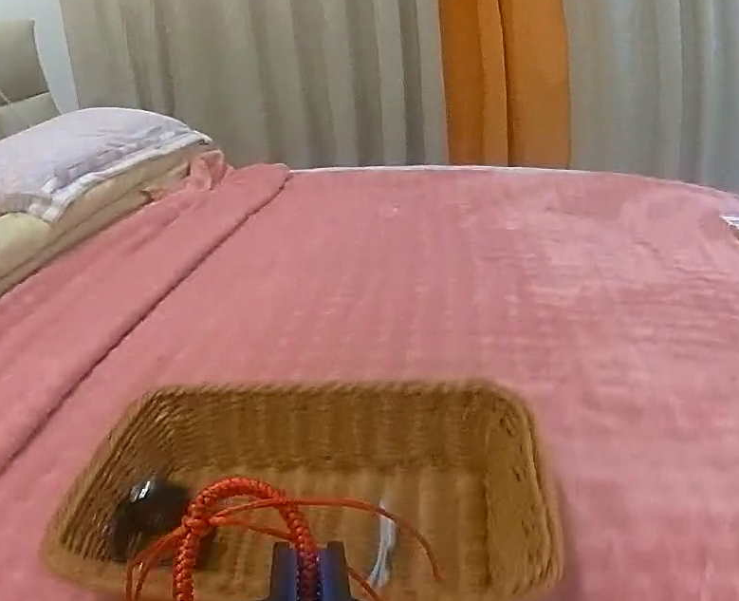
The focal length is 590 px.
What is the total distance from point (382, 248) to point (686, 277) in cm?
43.7

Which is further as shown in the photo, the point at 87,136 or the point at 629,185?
the point at 629,185

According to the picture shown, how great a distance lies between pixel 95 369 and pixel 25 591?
30.4 centimetres

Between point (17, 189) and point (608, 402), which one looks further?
point (17, 189)

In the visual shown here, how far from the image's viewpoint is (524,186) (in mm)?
1184

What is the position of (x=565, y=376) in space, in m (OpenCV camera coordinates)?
(0.178, 0.062, 0.507)

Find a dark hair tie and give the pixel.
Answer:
[144, 518]

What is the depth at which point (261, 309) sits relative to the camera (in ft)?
2.231

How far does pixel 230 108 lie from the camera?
1999mm

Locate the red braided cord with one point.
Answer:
(196,566)

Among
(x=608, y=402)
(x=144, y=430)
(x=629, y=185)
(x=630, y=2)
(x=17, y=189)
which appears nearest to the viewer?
(x=144, y=430)

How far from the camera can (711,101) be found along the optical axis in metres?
1.710

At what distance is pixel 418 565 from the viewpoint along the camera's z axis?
31.7cm

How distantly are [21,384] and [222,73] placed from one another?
1.682 m

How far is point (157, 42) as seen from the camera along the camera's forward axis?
75.78 inches

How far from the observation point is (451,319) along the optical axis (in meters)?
0.626

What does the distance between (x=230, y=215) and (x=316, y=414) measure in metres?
0.723

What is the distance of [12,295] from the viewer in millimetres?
701

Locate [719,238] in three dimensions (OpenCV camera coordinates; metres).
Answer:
(0.612, -0.138, 0.896)
